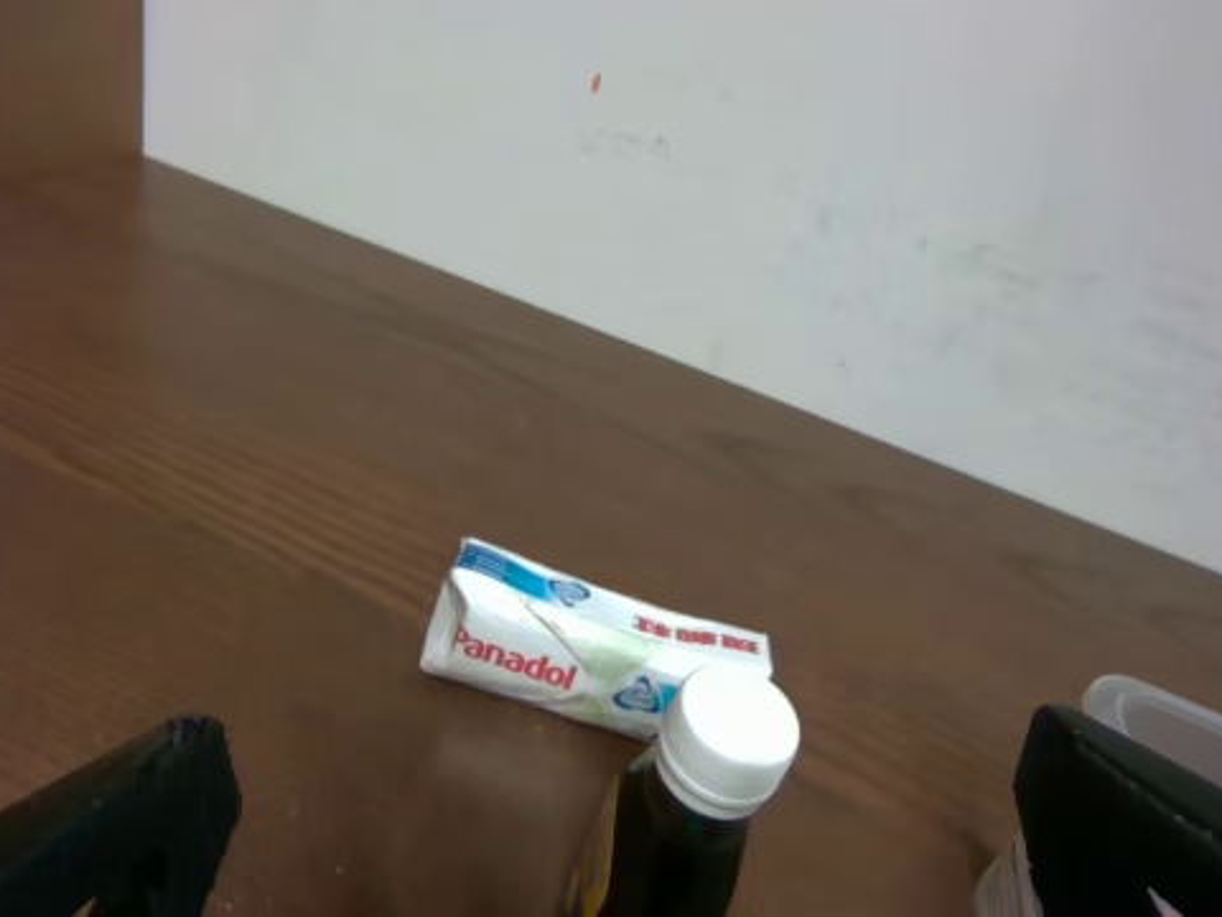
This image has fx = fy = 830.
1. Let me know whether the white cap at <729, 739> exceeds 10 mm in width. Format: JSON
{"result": true}
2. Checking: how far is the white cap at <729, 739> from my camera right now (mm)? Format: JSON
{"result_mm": 183}
